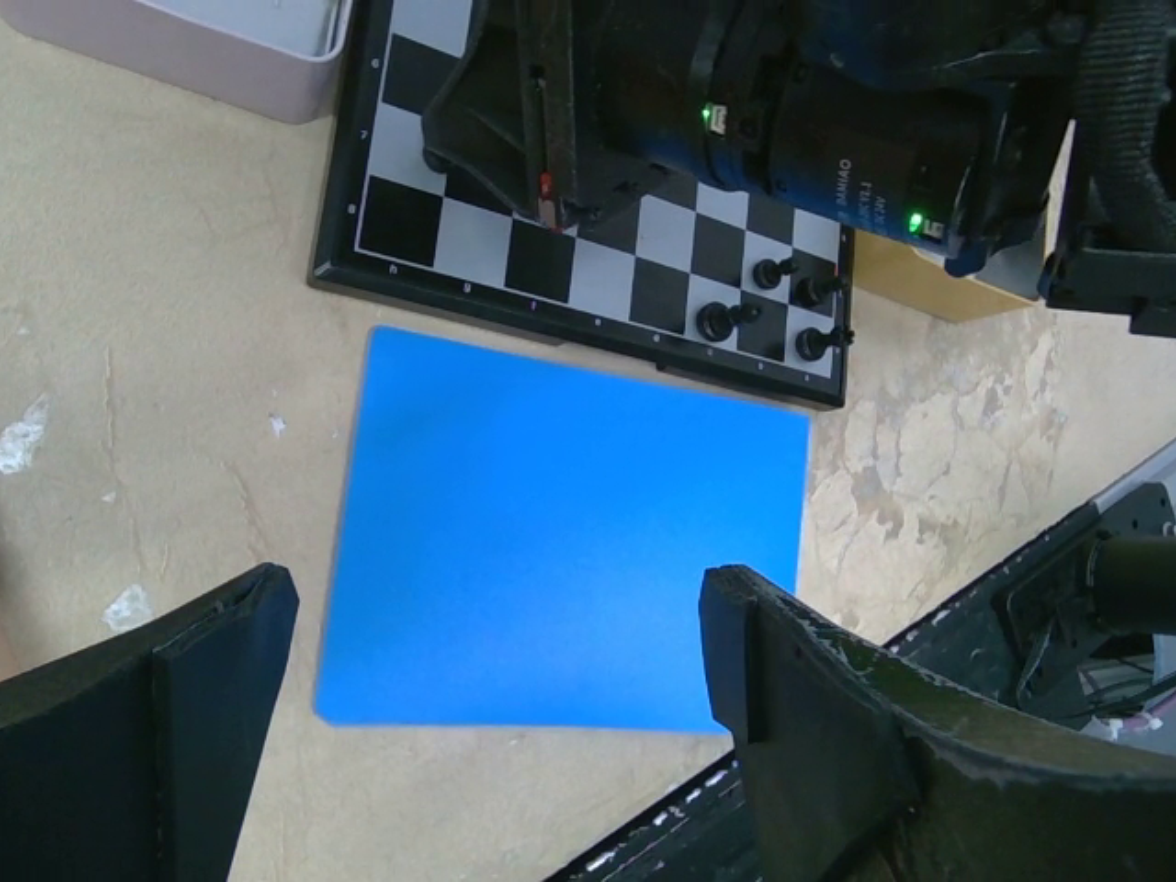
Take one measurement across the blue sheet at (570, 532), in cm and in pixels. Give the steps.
Physical size: about 15.8 cm
Endpoints: (540, 724), (596, 374)
Apparent size = sqrt((596 - 540)^2 + (724 - 374)^2) = 354 px
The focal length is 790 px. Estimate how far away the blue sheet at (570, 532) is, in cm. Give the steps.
Distance = focal length * physical size / apparent size = 790 * 15.8 / 354 = 35.3 cm
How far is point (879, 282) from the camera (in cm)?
44.8
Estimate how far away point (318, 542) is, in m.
0.312
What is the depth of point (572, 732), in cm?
35.5
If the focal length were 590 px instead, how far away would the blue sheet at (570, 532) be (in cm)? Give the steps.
Distance = focal length * physical size / apparent size = 590 * 15.8 / 354 = 26.3 cm
